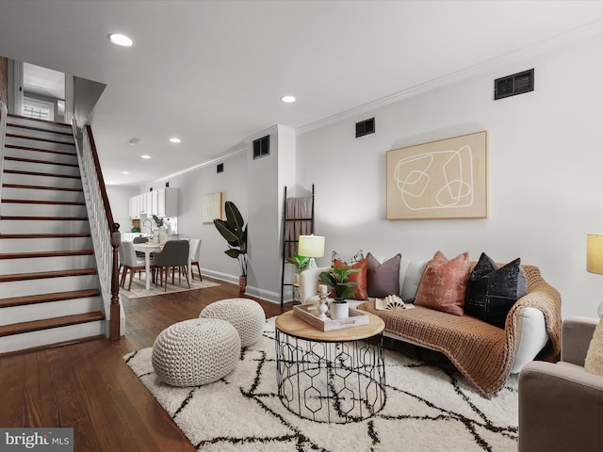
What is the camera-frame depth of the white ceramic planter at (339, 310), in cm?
201.0
